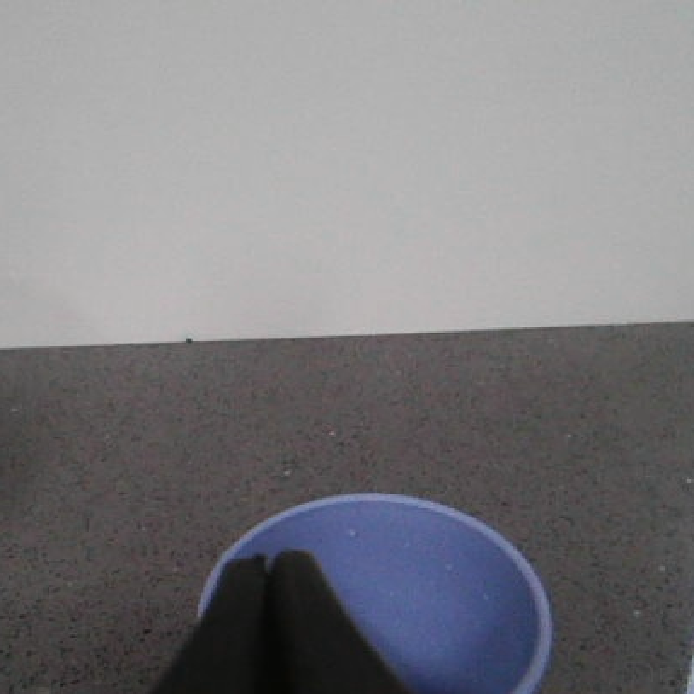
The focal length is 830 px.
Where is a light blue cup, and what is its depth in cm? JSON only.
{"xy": [435, 589], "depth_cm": 23.6}
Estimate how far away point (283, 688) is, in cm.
9.0
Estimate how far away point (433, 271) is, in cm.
52.7
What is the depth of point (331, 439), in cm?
44.6
